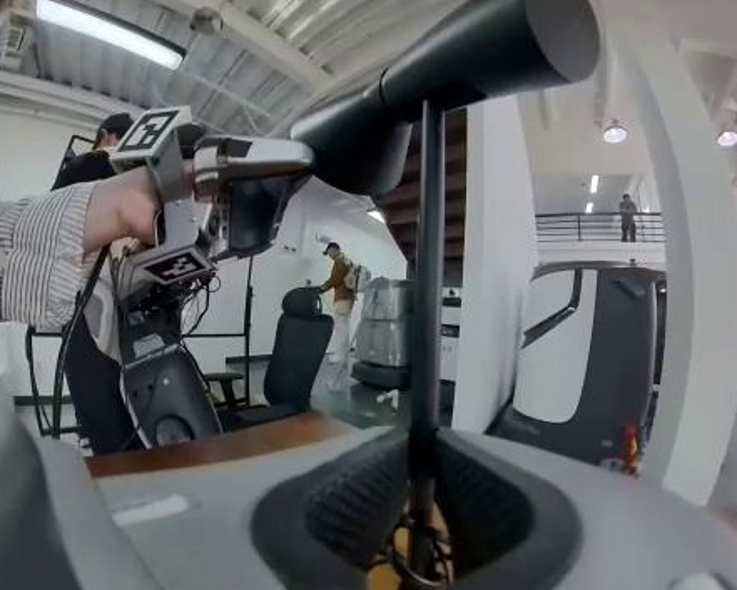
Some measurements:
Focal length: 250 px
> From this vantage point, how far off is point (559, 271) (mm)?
about 1015 millimeters
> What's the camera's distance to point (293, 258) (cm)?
about 362.5 centimeters
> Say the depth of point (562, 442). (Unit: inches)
about 33.2 inches
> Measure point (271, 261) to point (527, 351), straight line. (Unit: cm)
about 322.3 centimeters
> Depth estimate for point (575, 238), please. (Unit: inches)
about 204.2 inches
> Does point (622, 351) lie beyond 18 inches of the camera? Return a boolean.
true
